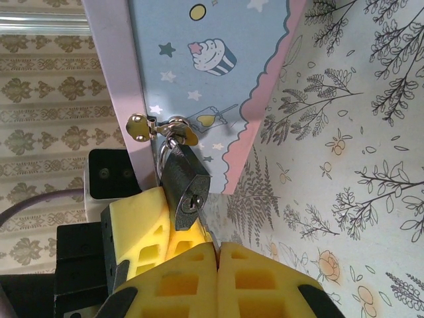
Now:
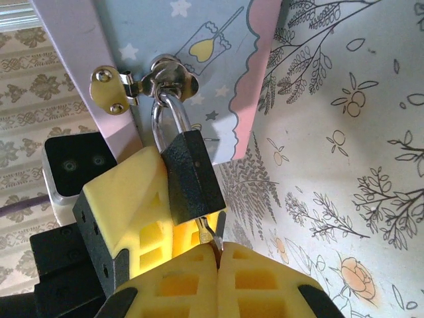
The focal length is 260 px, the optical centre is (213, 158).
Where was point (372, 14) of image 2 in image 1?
[352, 100]
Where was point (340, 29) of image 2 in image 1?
[335, 102]
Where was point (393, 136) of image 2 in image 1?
[357, 169]
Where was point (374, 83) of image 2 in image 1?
[350, 137]
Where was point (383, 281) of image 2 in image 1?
[345, 264]
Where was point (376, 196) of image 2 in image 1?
[345, 206]
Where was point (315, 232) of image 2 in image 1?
[304, 234]
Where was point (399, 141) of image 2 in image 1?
[360, 172]
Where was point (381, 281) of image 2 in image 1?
[343, 265]
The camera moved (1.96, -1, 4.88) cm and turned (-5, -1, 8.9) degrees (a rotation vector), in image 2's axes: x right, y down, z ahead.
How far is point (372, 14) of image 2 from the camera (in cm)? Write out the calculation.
In image 1: (352, 100)
Lens distortion: small
Without the rotation = (352, 100) rotated by (5, 1, -8.9) degrees = (349, 53)
Shift in y = 53 - 14 = 39 px
Pixels from centre = 53 - 158 = -105 px
Depth = (focal length * move down - pixels from centre * move ahead) / shift = (260 * (-1) - (-105) * 4.88) / 39 = (-260 - (-512.4)) / 39 = 252.4 / 39 = 6.5 cm
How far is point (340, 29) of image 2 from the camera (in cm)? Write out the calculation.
In image 1: (335, 102)
Lens distortion: small
Without the rotation = (335, 102) rotated by (5, 1, -8.9) degrees = (332, 58)
Shift in y = 58 - 29 = 29 px
Pixels from centre = 58 - 158 = -100 px
Depth = (focal length * move down - pixels from centre * move ahead) / shift = (260 * (-1) - (-100) * 4.88) / 29 = (-260 - (-488)) / 29 = 228 / 29 = 7.9 cm
